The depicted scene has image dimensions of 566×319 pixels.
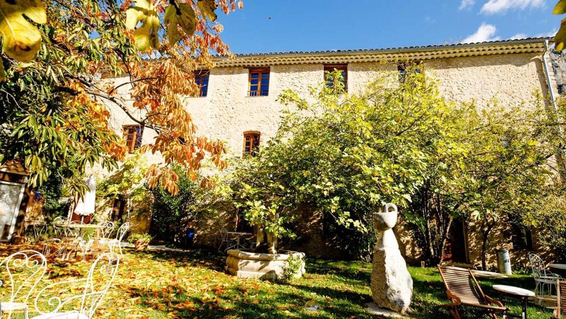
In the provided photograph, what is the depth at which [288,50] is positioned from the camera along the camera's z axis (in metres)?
12.8

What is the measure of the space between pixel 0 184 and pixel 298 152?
11.8 meters

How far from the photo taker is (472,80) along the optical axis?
39.2ft

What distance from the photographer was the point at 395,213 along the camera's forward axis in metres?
5.25

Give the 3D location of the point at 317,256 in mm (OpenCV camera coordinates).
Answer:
(1415, 4002, 11008)

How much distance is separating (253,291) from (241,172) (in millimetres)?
3499

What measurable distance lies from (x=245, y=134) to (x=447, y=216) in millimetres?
9331

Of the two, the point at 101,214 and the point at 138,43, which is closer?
the point at 138,43

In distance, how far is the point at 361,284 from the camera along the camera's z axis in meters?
6.84

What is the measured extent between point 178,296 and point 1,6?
5.47 meters

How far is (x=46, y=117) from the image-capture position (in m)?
3.06

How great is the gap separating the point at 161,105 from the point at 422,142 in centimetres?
644

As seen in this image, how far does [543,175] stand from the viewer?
5.64 meters

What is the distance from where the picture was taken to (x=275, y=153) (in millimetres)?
7590

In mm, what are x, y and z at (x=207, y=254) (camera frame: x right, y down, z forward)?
(-2855, 3576, 10031)

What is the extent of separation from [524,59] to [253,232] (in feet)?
46.3

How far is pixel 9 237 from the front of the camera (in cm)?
995

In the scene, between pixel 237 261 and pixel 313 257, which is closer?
pixel 237 261

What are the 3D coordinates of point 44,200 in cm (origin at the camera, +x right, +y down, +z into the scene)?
(-1023, 174, 1139)

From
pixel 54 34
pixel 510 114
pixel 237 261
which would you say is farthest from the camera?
pixel 510 114

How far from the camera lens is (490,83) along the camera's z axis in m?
11.8

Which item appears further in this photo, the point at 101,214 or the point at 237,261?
the point at 101,214

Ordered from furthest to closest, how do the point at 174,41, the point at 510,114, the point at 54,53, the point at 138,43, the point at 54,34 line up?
the point at 510,114, the point at 54,34, the point at 54,53, the point at 174,41, the point at 138,43
